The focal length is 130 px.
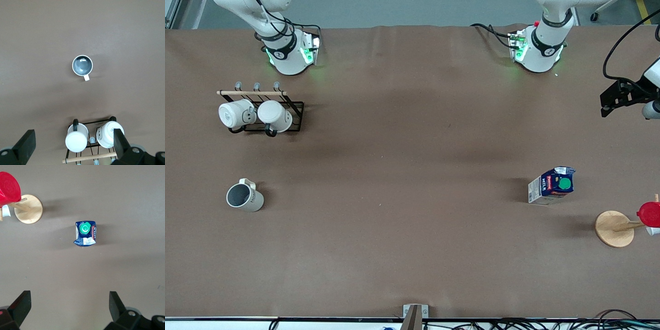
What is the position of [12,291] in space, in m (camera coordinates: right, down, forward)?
(-0.338, 0.209, 0.624)

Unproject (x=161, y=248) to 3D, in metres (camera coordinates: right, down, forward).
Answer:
(0.344, 0.007, 0.589)

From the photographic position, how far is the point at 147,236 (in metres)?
0.583

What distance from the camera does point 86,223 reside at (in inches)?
15.35

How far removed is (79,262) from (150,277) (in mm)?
327

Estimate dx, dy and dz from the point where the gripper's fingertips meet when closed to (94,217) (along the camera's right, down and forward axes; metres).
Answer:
(0.068, -0.195, 0.413)

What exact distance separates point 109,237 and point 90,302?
313 mm

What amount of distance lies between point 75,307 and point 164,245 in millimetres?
495

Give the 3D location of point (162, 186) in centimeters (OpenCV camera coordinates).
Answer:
(32.7, -25.3, 55.7)

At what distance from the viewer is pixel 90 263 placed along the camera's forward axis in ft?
1.975

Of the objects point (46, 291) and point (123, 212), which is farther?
point (46, 291)

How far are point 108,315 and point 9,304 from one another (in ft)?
1.590

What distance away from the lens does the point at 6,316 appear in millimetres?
98

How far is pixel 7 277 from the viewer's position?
61.6 centimetres

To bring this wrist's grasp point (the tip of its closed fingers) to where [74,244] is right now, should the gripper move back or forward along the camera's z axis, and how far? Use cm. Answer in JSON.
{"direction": "forward", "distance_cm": 42.9}

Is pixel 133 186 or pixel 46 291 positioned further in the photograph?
pixel 46 291

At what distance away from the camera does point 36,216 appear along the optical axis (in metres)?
0.570

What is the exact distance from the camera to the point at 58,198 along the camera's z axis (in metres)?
0.569

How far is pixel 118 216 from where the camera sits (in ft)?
1.886

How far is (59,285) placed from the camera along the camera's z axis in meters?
0.617

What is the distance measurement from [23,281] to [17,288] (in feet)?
0.161

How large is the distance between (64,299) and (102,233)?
0.355 metres

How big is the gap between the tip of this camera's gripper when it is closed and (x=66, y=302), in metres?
0.506

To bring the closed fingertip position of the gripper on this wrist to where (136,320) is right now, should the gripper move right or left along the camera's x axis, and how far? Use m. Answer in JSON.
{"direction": "right", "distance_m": 0.055}

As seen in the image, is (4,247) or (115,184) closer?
(115,184)
